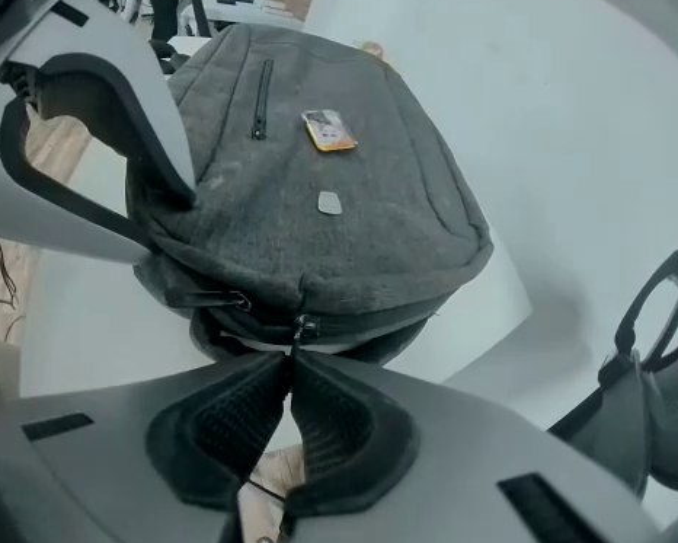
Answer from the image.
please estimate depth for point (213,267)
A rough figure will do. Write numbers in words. One hundred two millimetres
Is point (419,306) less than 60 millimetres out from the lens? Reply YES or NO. NO
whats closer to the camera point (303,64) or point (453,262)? Point (453,262)
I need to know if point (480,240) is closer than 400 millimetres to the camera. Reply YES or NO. YES
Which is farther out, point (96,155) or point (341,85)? Point (341,85)
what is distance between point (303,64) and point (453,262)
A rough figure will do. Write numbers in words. Three hundred three millimetres
